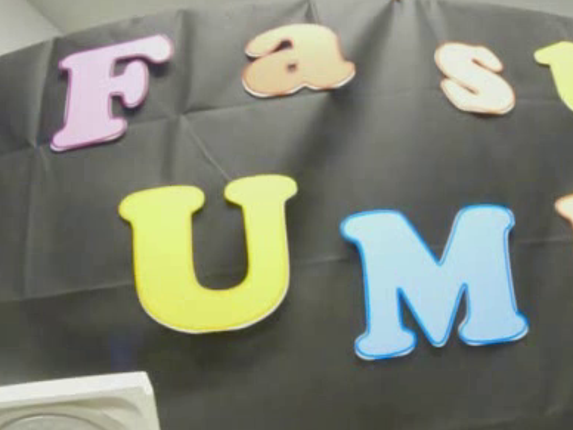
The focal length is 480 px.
Q: Depth estimate for the surface at (460,157), please. (in inches) Tell me briefly.
A: Somewhere near 39.4 inches.
Q: If I'm looking through this camera, how far away is the surface at (371,201)? (in inches) Tell me briefly.
A: Around 38.2 inches.
Q: Report the point-to-point distance between the surface at (304,186) and the surface at (206,166). (in inches) Tell me briefly.
A: It comes to 8.5 inches.
